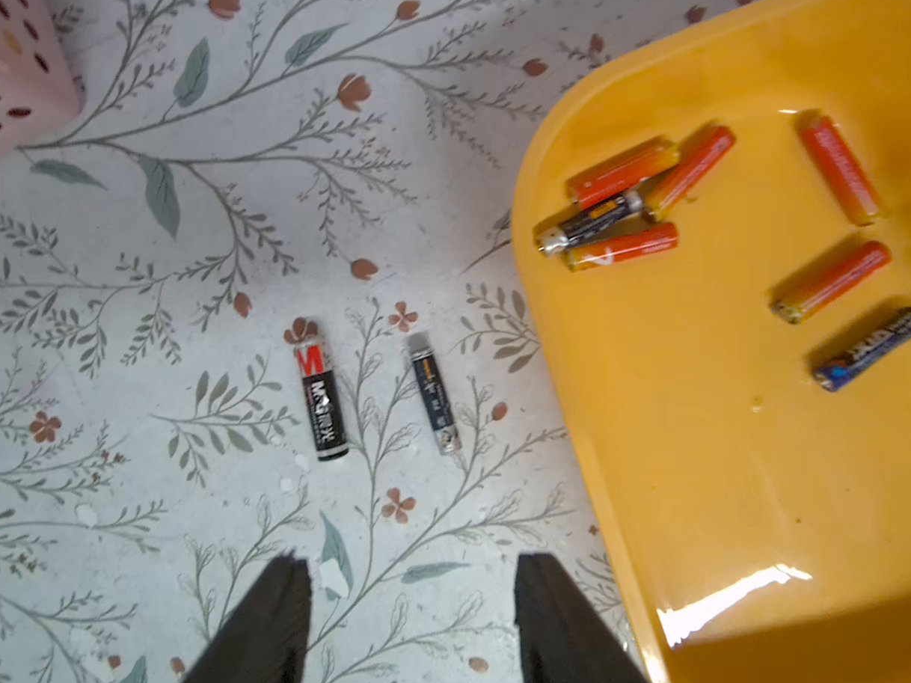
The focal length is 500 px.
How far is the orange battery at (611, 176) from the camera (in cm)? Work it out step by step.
Physical size ≈ 4.6 cm
Endpoints: (569, 197), (676, 146)
Apparent size = √((676 - 569)² + (197 - 146)²) = 119 px
Depth = focal length · physical size / apparent size = 500 · 4.6 / 119 = 19.3 cm
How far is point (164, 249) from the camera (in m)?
0.232
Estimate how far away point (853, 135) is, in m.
0.201
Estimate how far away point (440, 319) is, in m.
0.222
